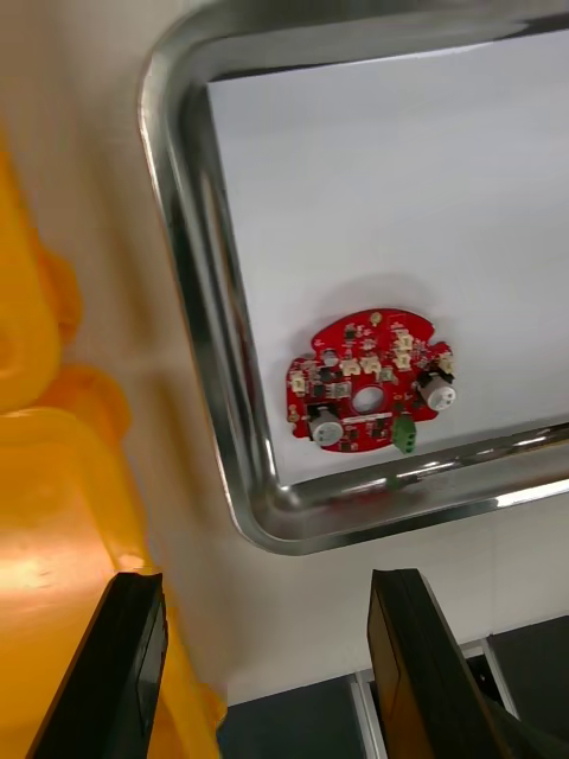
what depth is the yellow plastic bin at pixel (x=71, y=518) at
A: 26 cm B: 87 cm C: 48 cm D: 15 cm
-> A
